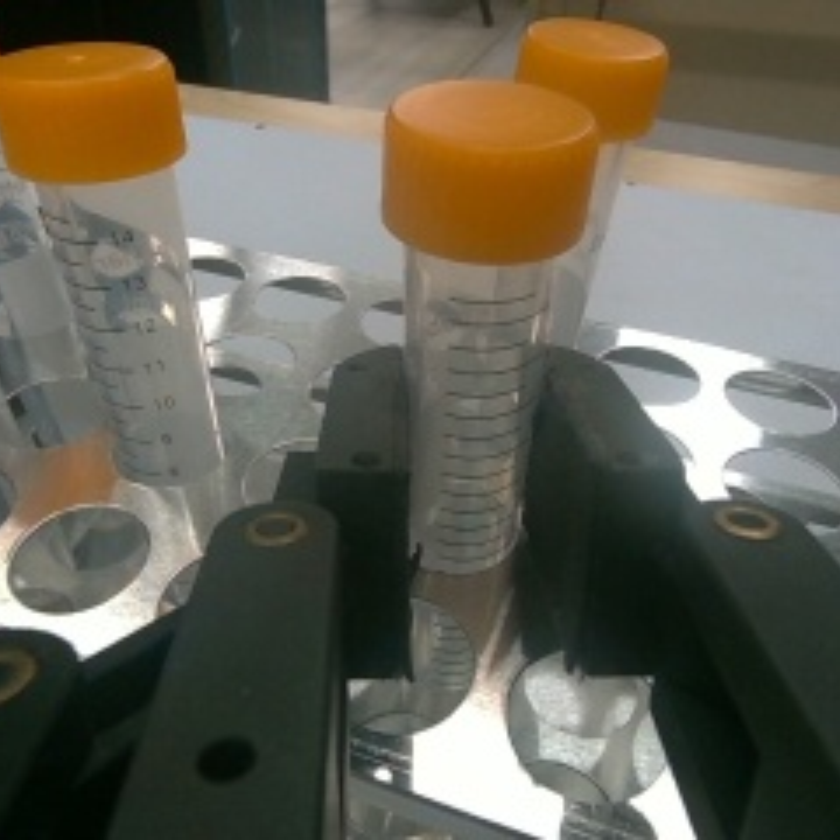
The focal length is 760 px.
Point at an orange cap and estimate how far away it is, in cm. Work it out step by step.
Position in the image: (589, 61)
Endpoints: (523, 53), (659, 98)
Span in pixels = √((659 - 523)² + (98 - 53)²) = 143 px
Physical span ≈ 2.0 cm
Depth = focal length × physical span / span in pixels = 760 × 2.0 / 143 = 10.6 cm
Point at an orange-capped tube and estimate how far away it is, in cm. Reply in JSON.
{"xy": [470, 215], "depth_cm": 6.2}
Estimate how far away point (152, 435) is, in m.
0.110
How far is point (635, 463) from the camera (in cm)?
7.5
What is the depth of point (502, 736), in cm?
7.8
